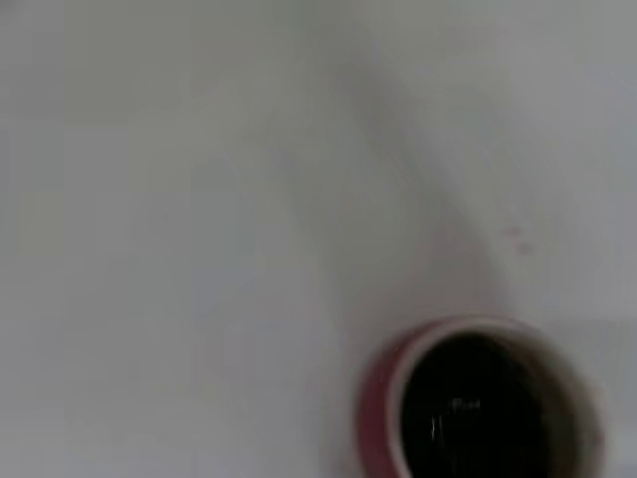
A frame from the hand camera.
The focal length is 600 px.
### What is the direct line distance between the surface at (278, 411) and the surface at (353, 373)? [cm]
4.1

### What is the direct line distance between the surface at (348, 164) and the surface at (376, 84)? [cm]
5.1

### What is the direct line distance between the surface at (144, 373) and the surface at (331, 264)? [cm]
10.5

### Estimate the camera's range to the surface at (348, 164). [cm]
32.5

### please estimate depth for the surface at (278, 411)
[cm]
28.9

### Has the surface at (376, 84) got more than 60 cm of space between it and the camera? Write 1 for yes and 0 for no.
0

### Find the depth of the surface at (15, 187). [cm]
31.0

